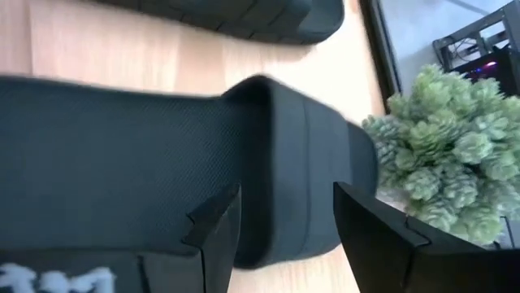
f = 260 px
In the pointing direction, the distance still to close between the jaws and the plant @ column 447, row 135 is 3.2 in.
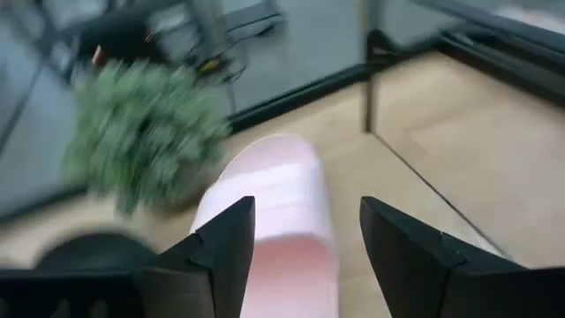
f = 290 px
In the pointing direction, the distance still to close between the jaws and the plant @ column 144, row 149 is 4.8 in.
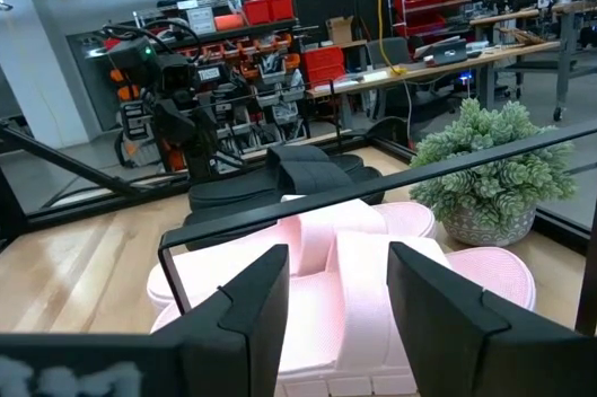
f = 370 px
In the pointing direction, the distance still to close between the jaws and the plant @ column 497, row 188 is 7.7 in.
